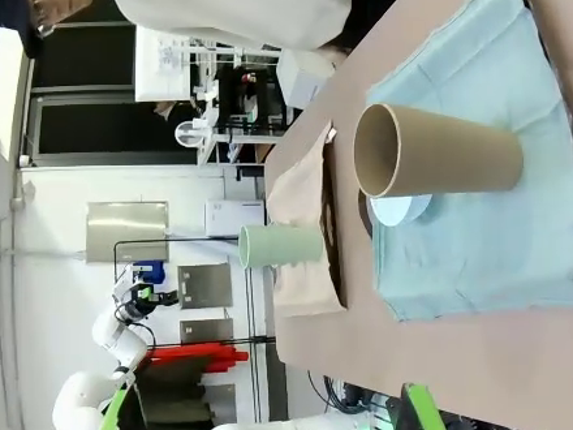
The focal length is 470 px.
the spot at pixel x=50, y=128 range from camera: 422 cm
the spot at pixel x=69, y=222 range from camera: 410 cm
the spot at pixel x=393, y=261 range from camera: 66 cm
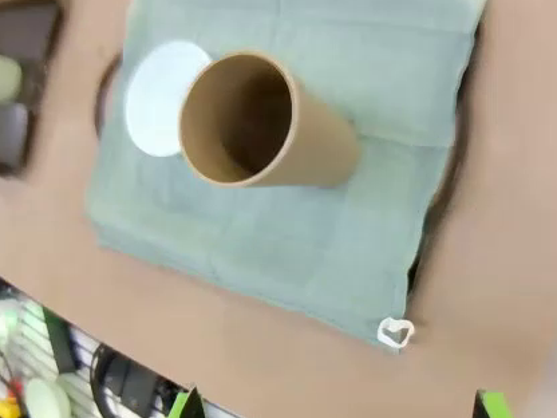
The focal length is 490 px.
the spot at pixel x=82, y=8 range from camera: 61 cm
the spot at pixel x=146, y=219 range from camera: 52 cm
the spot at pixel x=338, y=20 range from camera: 43 cm
